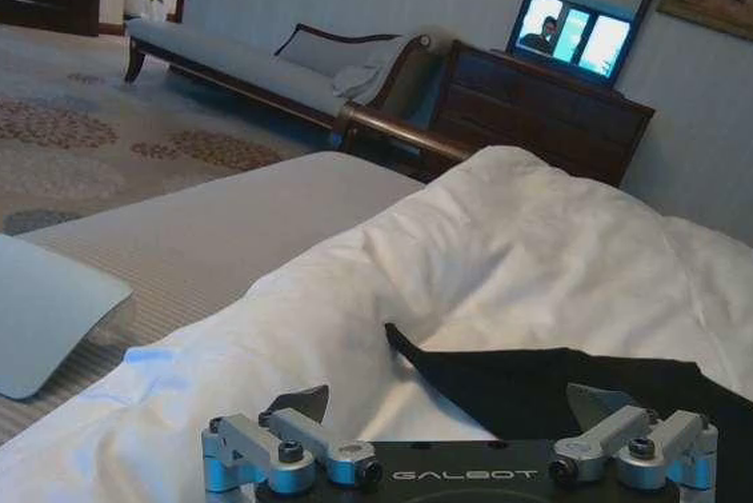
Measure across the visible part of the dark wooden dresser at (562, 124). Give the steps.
True span ~ 112.2 cm
Edges: (443, 85), (635, 149)
Apparent span = sqrt((635 - 443)**2 + (149 - 85)**2) = 202 px
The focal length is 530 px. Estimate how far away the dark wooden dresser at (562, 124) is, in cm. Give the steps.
Depth = focal length * true span / apparent span = 530 * 112.2 / 202 = 294.4 cm
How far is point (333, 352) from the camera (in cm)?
35.6
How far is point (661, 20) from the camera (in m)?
3.038
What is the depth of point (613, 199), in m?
1.332
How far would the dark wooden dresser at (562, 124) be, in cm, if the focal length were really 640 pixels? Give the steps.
Depth = focal length * true span / apparent span = 640 * 112.2 / 202 = 355.5 cm
